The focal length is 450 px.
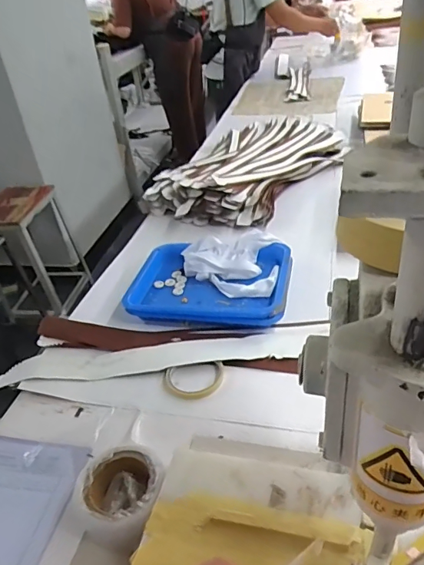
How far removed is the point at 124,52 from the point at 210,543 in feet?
8.46

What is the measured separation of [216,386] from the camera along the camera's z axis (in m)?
0.66

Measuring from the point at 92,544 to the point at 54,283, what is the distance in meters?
1.35

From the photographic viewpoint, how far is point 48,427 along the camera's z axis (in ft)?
2.05

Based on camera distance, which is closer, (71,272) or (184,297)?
(184,297)

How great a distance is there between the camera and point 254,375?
0.66m

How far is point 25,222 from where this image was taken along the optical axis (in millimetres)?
1548

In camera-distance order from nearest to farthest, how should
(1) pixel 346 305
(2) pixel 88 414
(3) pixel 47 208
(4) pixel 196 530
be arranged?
(1) pixel 346 305 → (4) pixel 196 530 → (2) pixel 88 414 → (3) pixel 47 208

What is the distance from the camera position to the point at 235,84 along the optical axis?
1.98 meters

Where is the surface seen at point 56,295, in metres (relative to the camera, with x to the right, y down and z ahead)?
(-0.600, 0.049, 1.727)

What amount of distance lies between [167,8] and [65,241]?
140.4 cm

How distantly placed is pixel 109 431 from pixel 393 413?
444 millimetres

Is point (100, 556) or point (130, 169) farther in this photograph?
point (130, 169)

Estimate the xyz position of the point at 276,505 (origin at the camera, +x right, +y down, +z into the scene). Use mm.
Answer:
(63, 220, 442)

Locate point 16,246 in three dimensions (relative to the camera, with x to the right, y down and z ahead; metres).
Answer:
(-0.661, -0.121, 1.515)

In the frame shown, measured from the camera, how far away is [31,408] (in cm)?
64.9

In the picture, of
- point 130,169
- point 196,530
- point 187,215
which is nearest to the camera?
point 196,530

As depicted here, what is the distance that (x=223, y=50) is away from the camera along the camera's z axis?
6.414 ft

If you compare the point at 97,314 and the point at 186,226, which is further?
the point at 186,226

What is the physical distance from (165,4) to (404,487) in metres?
2.63

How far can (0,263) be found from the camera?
5.005 ft

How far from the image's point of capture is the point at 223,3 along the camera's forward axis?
1.87m

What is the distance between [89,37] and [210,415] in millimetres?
1973
